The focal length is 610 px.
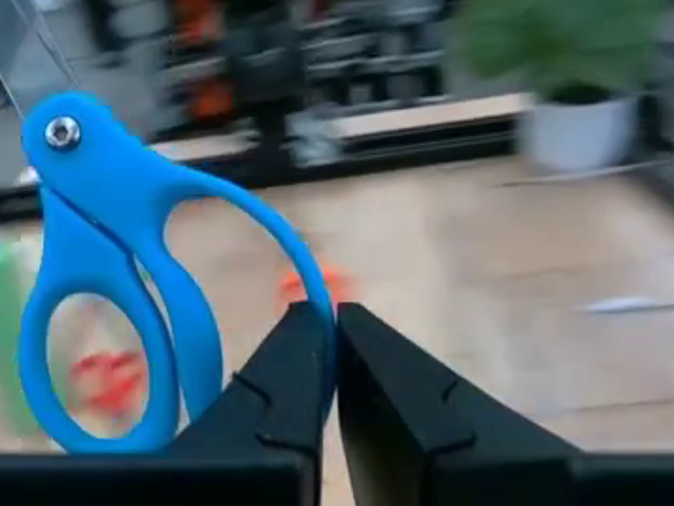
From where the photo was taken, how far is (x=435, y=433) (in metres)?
0.063

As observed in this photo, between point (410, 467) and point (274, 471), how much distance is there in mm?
34

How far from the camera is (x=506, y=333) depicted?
477mm

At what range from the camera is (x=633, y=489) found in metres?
0.037

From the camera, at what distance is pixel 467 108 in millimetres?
830

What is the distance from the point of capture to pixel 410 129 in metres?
0.779

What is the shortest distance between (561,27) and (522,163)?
0.641 ft

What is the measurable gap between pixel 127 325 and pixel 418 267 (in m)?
0.262

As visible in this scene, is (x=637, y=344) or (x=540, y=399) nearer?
(x=540, y=399)

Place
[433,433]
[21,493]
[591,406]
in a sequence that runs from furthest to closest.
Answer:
[591,406], [433,433], [21,493]

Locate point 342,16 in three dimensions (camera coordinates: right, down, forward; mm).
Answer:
(16, -852, 2162)

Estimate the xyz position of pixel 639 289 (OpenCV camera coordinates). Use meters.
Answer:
(0.234, 0.028, 0.507)

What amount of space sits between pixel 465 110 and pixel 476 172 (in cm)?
16.2

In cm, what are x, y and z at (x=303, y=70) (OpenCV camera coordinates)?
(-3.0, -15.5, 51.1)

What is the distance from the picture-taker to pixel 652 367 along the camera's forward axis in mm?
439

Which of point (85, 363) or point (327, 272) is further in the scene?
point (327, 272)

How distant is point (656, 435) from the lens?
0.393 m

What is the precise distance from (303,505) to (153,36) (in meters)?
2.880

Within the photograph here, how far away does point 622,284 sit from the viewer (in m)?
0.513

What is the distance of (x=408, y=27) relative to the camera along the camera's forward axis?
2237 mm

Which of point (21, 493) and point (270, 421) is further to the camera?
point (270, 421)

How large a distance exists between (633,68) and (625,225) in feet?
0.460

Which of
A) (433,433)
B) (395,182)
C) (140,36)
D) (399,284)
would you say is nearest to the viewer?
(433,433)
